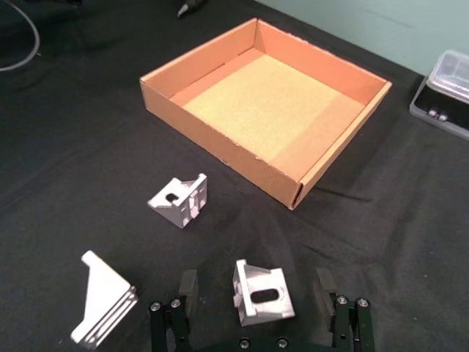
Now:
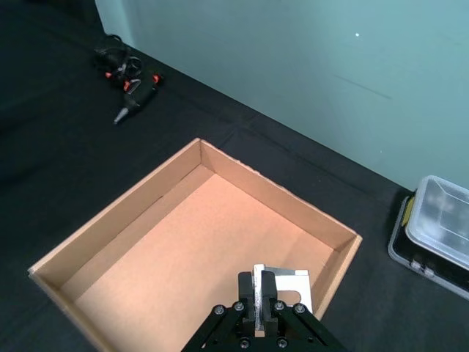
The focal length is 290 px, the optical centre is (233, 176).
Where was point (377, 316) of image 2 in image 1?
[399, 144]
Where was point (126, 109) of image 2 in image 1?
[186, 5]
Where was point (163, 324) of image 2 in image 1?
[236, 133]
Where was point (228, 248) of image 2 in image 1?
[281, 96]
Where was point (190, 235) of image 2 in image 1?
[250, 87]
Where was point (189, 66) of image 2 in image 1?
hidden
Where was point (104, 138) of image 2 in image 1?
[170, 27]
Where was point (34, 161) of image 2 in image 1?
[116, 37]
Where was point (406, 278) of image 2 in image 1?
[422, 127]
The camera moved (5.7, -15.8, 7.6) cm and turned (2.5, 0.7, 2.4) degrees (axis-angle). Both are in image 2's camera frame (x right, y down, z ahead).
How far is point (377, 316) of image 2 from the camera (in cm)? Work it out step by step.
In image 1: (399, 144)
Lens distortion: small
Without the rotation = (399, 144) rotated by (-2.5, -0.7, -2.4) degrees = (392, 150)
Shift in y = 150 − 316 = -166 px
Pixels from centre = 150 − 176 = -26 px
Depth = (focal length × move down − pixels from centre × move ahead) ÷ shift = (290 × (-15.8) − (-26) × 7.6) ÷ (-166) = (-4582 − (-197.6)) ÷ (-166) = -4384.4 ÷ (-166) = 26.4 cm
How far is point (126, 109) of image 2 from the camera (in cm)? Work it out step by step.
In image 1: (186, 5)
Lens distortion: small
Without the rotation = (186, 5) rotated by (-2.5, -0.7, -2.4) degrees = (177, 23)
Shift in y = 23 − 109 = -86 px
Pixels from centre = 23 − 176 = -153 px
Depth = (focal length × move down − pixels from centre × move ahead) ÷ shift = (290 × (-15.8) − (-153) × 7.6) ÷ (-86) = (-4582 − (-1162.8)) ÷ (-86) = -3419.2 ÷ (-86) = 39.8 cm
